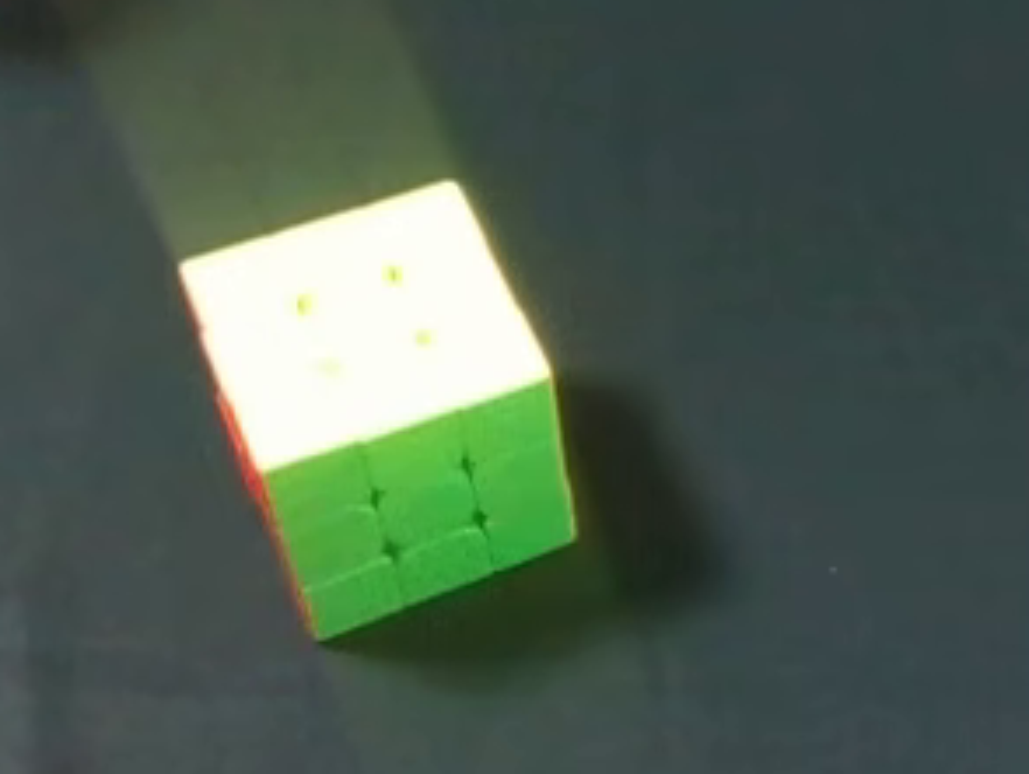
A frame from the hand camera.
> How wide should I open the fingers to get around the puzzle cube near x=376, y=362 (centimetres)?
5.6 cm
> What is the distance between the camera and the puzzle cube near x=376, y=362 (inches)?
It's 15.6 in away.
